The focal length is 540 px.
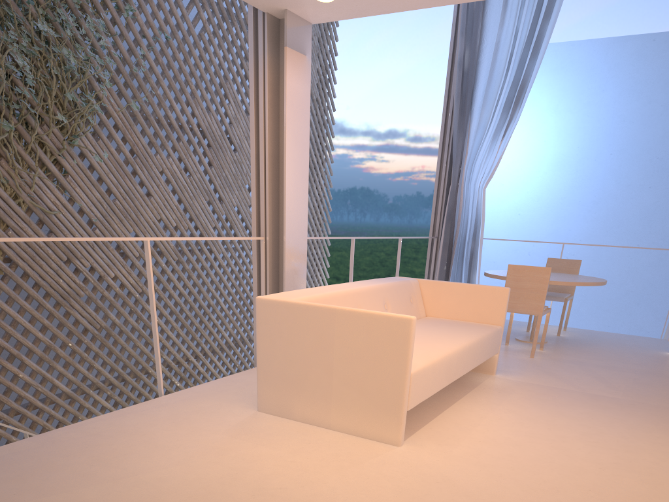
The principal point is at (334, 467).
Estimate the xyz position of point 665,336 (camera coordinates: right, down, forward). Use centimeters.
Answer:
(225, -89, 365)

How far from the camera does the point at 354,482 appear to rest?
1266 mm

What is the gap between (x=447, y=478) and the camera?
1.31 m

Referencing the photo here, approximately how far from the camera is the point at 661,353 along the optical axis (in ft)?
9.25

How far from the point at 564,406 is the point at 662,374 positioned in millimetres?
841

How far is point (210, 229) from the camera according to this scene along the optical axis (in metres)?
4.00

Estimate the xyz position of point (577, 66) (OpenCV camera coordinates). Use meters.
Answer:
(3.50, -5.78, 7.76)

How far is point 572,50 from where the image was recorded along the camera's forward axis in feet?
25.3

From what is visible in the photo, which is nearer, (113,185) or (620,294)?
(113,185)

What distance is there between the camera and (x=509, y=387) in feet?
6.81

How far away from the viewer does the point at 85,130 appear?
289 cm

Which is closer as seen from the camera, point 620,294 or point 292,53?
point 292,53

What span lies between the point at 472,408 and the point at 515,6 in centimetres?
260

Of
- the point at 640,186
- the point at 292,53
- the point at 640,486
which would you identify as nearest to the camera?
the point at 640,486

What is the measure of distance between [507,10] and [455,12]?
30 cm

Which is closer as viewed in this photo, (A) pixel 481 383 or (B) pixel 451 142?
(A) pixel 481 383

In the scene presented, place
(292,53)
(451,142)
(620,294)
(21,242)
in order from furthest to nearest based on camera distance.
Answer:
(620,294) → (451,142) → (21,242) → (292,53)

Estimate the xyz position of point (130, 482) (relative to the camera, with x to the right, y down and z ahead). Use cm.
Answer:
(-46, 3, 122)

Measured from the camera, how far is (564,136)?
26.6ft

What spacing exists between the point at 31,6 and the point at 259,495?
9.36 ft

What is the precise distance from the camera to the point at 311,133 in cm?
502

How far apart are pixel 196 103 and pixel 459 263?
6.76ft

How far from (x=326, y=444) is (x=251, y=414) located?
0.32 metres
